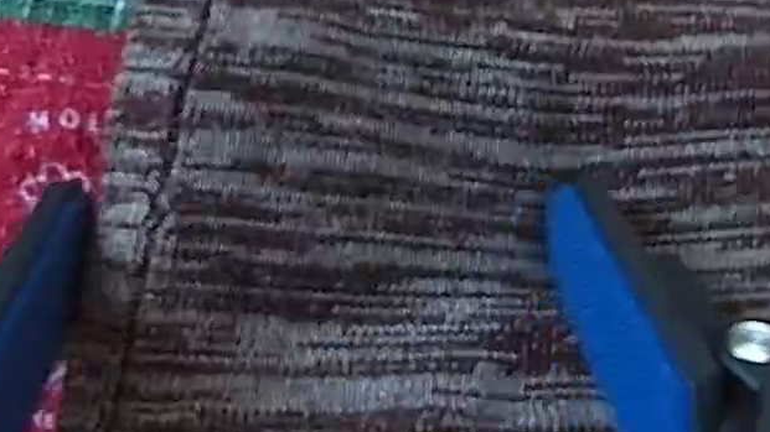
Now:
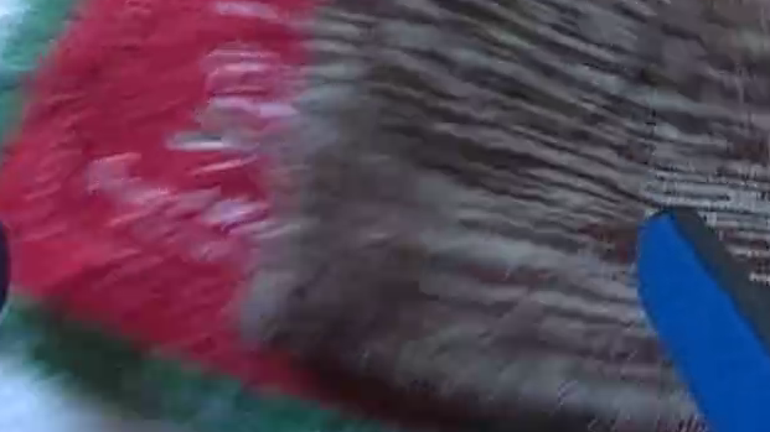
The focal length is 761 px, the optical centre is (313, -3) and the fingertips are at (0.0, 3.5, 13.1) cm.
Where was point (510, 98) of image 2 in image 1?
[359, 198]
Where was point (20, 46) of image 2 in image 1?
out of view
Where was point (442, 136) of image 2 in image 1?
[275, 264]
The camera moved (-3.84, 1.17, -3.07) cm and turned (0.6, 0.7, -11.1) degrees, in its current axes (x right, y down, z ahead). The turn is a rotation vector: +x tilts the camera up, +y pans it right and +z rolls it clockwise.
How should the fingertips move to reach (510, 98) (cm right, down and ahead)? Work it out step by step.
Same point in image 1: (359, 198)
Lens distortion: small
With the camera's turn undone = (359, 198) rotated by (-0.6, -0.7, 11.1) degrees = (309, 211)
Disparity in x = 309 − 510 = -201 px
Pixels from centre = 309 − 313 = -4 px
Depth = (focal length × move right − pixels from centre × move ahead) ÷ disparity = (761 × (-3.84) − (-4) × (-3.07)) ÷ (-201) = (-2922.24 − 12.28) ÷ (-201) = -2934.52 ÷ (-201) = 14.6 cm
Right of the camera = (x − centre x) × depth ÷ focal length = (510 − 313) × 14.6 ÷ 761 = 3.8 cm
Down from the camera = (y − centre y) × depth ÷ focal length = (98 − (-3)) × 14.6 ÷ 761 = 1.9 cm
Offset = (right, down, depth) − fingertips = (3.8, 1.9, 14.6) − (0.0, 3.5, 13.1) = (3.8, -1.6, 1.5) cm
If I closed now, would that point be between the fingertips? no
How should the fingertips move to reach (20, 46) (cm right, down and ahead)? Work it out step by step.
Same point in image 1: out of view, so can't triangulate
Estimated depth ≈ 14.6 cm
Right of the camera ≈ -5.9 cm
Down from the camera ≈ 1.0 cm
Offset = (right, down, depth) − fingertips = (-5.9, 1.0, 14.6) − (0.0, 3.5, 13.1) = (-5.9, -2.5, 1.5) cm
If I closed now, would that point be between the fingertips? no
